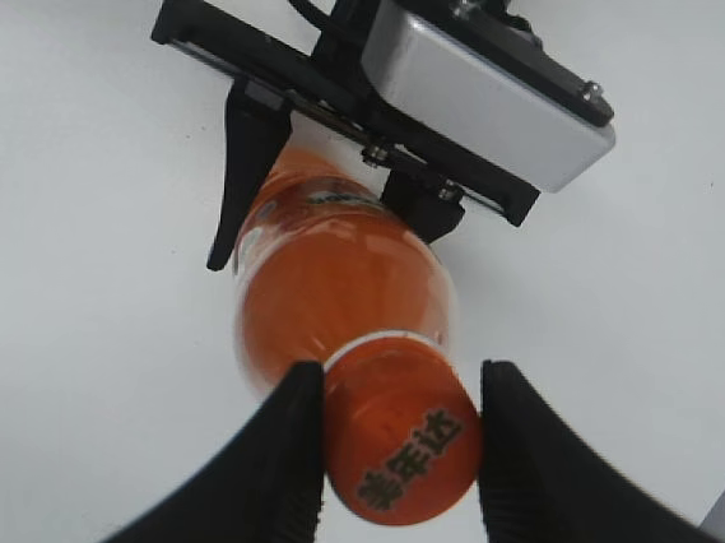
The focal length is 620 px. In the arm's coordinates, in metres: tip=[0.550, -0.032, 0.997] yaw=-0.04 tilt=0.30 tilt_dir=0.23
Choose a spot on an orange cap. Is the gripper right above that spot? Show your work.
Orange cap: pixel (401, 446)
Where the gripper would land: (404, 413)
Offset right in the picture ≈ -0.004 m
Offset up in the picture ≈ 0.001 m
Picture right, in the arm's axes = (cos(yaw), sin(yaw)) = (cos(-0.04), sin(-0.04)) = (0.999, -0.040)
Picture up, in the arm's axes = (-sin(yaw), cos(yaw)) = (0.040, 0.999)
Move = offset right · picture right + offset up · picture up = -0.004 · (0.999, -0.040) + 0.001 · (0.040, 0.999) = (-0.004, 0.001) m
Target = tip + move = (0.550, -0.032) + (-0.004, 0.001) = (0.546, -0.031) m
Length of the move = √((-0.004)² + 0.001²) = 0.004 m
Lined up (within 0.02 m)? 0.004 < 0.02, so yes
